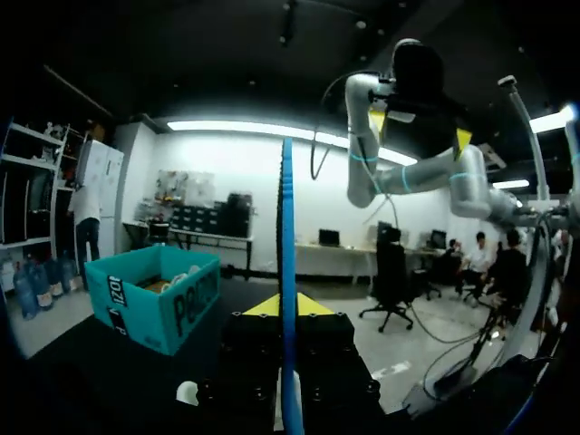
Input: Could you estimate how far point (309, 172) is from the camera? (Unit: feet) Leave out the unit.
Output: 10.7
Input: What's the camera depth reading for point (271, 74)? (Unit: feet) Leave out the unit.
Output: 7.8
Input: Depth of point (304, 283) from the viewer? (Unit: feet) Leave out the unit.
Output: 10.5
